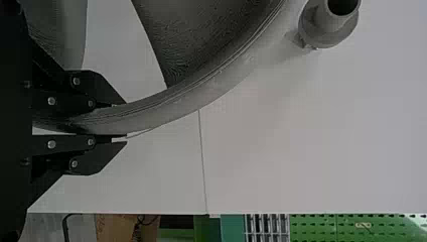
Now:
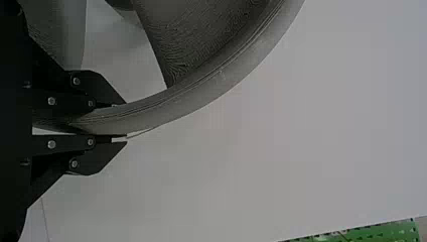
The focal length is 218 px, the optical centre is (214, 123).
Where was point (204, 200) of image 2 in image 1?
[325, 176]
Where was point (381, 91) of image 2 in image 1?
out of view
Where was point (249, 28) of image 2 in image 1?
on the gripper
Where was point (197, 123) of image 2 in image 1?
[329, 122]
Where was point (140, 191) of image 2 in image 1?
[277, 163]
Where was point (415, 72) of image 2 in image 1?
out of view
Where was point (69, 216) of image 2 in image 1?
[221, 173]
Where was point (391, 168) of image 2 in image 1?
out of view
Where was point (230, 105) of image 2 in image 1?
[356, 112]
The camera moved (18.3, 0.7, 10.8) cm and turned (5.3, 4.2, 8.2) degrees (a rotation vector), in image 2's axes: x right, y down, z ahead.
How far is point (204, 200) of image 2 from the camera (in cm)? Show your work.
Same point in image 1: (325, 176)
Lens distortion: small
With the camera's turn undone = (325, 176) rotated by (-5.3, -4.2, -8.2) degrees = (316, 180)
Parallax in x = 316 - 204 = 112 px
Pixels from centre = 316 - 214 = 102 px
Depth = (focal length · move right - pixels from centre · move ahead) / parallax = (218 · 18.3 - 102 · 10.8) / 112 = (3989.4 - 1101.6) / 112 = 2887.8 / 112 = 25.8 cm
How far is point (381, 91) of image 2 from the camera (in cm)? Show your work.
Same point in image 1: out of view, so can't triangulate
Depth ≈ 24.4 cm
